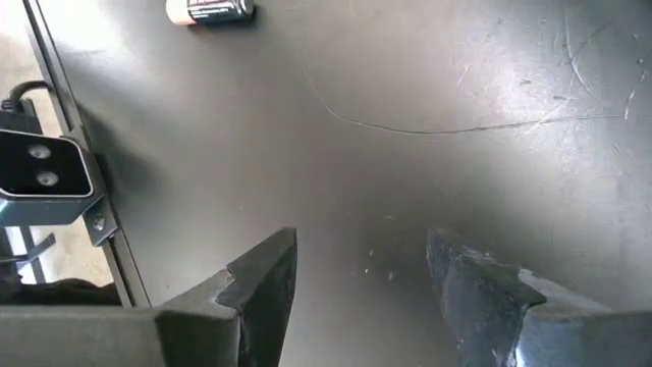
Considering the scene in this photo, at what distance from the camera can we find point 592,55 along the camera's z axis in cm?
11.6

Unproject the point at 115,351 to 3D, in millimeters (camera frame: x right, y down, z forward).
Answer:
(-25, 19, 38)

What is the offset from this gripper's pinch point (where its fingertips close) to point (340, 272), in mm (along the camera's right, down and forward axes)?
(-5, 19, 36)

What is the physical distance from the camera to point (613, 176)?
112 millimetres

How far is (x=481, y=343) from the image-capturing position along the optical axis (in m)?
0.075

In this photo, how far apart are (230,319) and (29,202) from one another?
0.173 meters

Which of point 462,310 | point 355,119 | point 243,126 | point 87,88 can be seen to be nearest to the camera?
point 462,310

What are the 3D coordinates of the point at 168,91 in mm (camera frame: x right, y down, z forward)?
(-93, -56, 192)

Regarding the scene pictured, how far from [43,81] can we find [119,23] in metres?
0.081

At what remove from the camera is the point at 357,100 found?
14.8 cm

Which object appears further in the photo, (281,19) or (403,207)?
(281,19)

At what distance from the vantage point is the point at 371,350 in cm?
13.8

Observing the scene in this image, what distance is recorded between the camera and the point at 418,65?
0.139 metres

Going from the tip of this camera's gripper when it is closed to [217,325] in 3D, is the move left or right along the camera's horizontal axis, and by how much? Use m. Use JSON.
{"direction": "left", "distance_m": 0.028}

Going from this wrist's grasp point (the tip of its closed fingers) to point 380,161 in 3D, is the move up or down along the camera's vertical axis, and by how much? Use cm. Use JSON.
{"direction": "up", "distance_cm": 2.9}

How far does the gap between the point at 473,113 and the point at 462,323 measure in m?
0.082

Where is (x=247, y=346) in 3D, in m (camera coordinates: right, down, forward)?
(-0.016, 0.031, 0.064)

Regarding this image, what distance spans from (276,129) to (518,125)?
0.104 metres

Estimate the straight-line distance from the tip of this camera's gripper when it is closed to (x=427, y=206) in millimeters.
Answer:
39

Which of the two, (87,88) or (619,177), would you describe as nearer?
(619,177)

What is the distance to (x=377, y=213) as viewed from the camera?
0.463 ft

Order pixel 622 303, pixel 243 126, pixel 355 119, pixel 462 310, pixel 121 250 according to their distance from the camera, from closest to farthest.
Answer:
pixel 462 310 < pixel 622 303 < pixel 355 119 < pixel 243 126 < pixel 121 250

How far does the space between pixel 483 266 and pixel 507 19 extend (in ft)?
0.341

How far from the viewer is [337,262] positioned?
14.6 cm

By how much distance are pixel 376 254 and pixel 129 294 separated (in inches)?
5.95

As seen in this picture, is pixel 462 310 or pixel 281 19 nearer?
pixel 462 310

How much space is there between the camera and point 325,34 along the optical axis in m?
0.156
